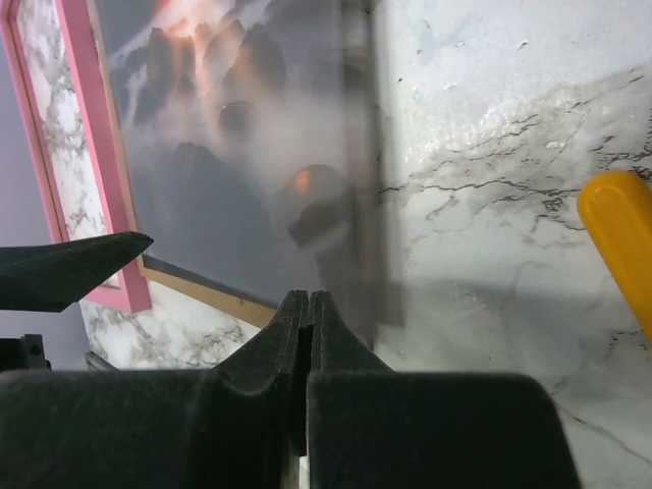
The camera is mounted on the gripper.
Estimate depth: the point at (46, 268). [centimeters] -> ~18.4cm
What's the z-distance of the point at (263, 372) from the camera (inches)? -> ~2.9in
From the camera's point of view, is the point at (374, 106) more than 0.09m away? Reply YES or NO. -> YES
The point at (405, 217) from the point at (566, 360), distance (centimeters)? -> ~7.6cm
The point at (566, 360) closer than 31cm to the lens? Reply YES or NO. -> YES
